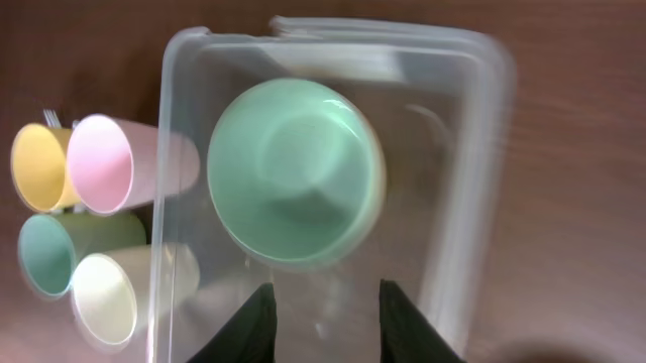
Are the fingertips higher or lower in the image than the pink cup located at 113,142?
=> Lower.
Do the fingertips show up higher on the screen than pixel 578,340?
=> Yes.
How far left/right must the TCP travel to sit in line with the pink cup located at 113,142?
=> Left by 18.2 centimetres.
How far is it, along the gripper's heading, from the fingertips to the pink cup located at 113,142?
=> 19.9 centimetres.
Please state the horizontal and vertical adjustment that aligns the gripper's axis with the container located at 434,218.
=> Right by 8.4 centimetres, then down by 5.5 centimetres.
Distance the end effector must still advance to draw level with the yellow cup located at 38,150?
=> 21.7 centimetres.
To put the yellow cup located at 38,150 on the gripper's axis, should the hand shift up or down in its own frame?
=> Down.
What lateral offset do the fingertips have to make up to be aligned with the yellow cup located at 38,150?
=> Left by 26.8 centimetres.
